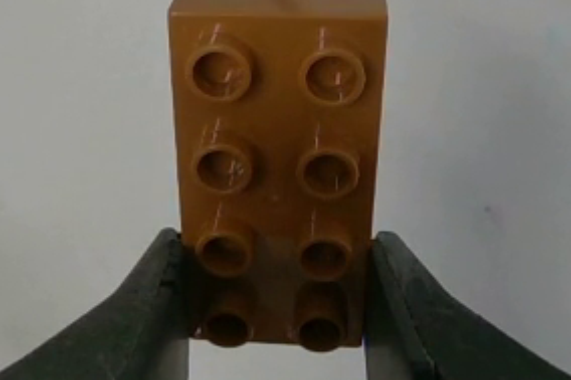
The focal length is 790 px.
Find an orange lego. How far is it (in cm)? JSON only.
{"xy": [278, 71], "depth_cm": 11.1}
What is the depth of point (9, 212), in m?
0.46
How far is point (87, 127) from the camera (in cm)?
41.8
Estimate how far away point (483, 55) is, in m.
0.29
